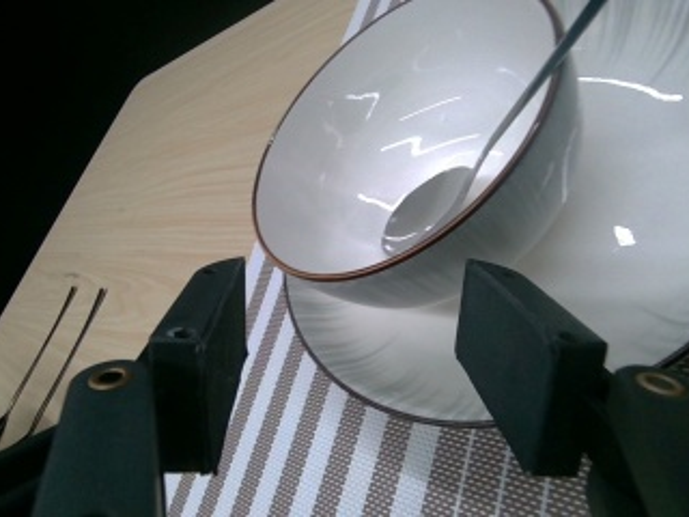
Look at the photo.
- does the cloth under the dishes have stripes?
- yes, it does
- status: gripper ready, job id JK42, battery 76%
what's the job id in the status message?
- it's JK42
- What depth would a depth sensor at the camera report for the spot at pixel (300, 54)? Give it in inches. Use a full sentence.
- The spot at pixel (300, 54) is at a depth of 16 in.
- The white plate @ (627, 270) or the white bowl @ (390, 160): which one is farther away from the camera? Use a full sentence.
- Comparing the white bowl @ (390, 160) and the white plate @ (627, 270), the more distant object is the white bowl.
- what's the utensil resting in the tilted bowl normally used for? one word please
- eating
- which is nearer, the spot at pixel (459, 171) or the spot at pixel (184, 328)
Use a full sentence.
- Weighing the spot at pixel (459, 171) against the spot at pixel (184, 328) for camera distance, the nearer is the spot at pixel (184, 328).
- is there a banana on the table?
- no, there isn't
